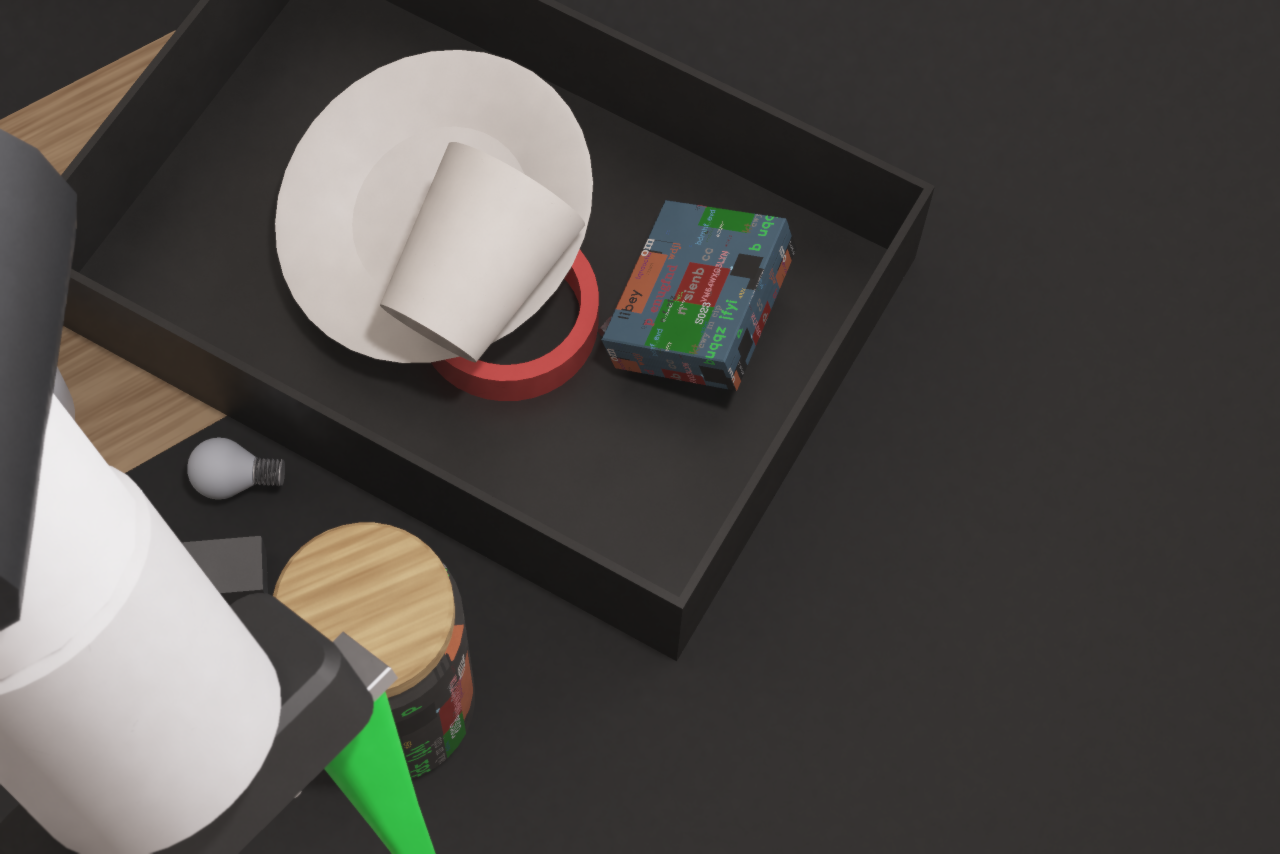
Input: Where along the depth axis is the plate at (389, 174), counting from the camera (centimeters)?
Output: About 115.7 cm
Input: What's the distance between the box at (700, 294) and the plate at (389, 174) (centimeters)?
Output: About 17.9 cm
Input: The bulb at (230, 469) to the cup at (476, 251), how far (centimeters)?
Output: About 16.9 cm
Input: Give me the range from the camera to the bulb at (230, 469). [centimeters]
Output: About 109.6 cm
